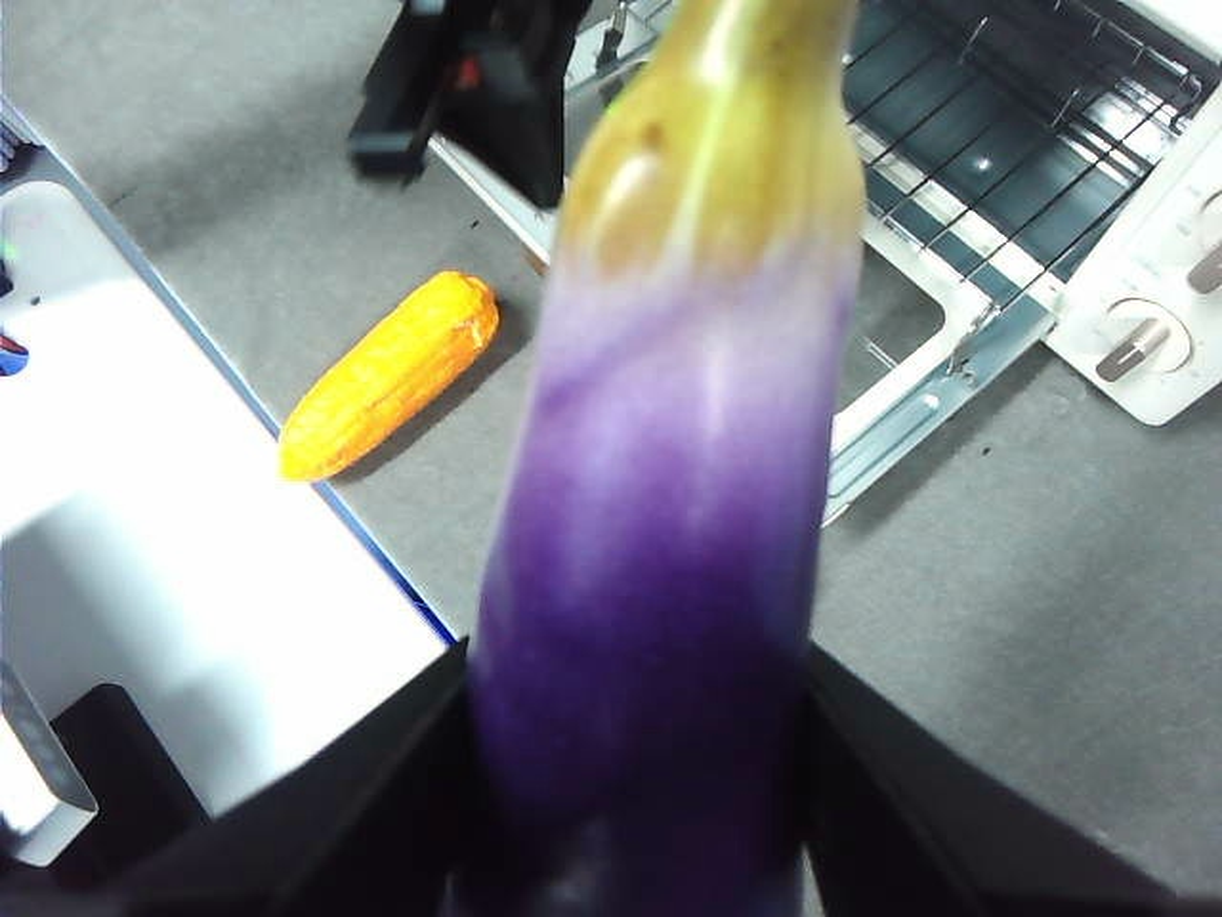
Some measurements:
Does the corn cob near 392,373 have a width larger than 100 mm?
no
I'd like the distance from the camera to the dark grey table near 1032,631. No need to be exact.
403 mm
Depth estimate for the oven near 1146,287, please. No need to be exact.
346 mm
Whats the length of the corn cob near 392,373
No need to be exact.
139 mm
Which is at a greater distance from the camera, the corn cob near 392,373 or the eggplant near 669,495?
the corn cob
